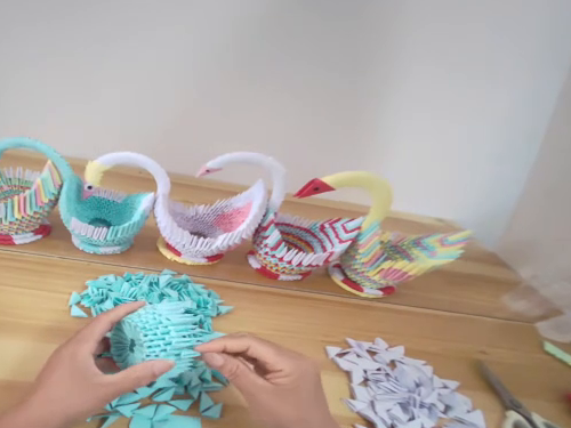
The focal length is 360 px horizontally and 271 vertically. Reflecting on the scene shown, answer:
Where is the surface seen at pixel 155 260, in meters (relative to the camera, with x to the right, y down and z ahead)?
(-0.172, 0.078, 0.478)

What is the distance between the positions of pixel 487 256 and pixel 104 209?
30.54 inches

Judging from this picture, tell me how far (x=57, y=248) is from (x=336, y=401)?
1.375 feet

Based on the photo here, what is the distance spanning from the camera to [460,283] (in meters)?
0.77

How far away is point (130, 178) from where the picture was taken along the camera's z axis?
2.078 ft

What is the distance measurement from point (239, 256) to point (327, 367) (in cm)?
24.0

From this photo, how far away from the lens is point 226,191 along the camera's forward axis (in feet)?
2.39

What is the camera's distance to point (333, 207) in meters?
0.73

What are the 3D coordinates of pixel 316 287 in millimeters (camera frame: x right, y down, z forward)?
(47, 145, 579)

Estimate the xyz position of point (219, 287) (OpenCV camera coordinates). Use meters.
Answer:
(-0.082, 0.129, 0.487)

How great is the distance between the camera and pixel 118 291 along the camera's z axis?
0.38 metres

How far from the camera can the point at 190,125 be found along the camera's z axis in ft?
2.51

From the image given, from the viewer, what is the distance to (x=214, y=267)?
525 millimetres

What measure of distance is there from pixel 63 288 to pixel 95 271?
2.24 inches

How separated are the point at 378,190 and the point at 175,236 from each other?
0.25 meters

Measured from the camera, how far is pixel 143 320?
0.25 metres

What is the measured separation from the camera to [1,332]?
0.27 metres
